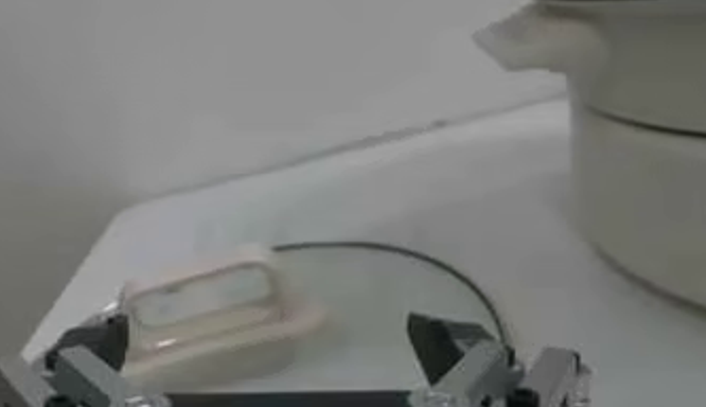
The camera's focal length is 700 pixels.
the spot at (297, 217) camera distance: 55.6 centimetres
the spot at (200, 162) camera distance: 68.0 centimetres
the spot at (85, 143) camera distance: 66.1 centimetres
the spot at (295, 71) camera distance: 65.3 centimetres
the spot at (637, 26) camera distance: 29.9 centimetres
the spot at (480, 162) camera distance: 57.6 centimetres
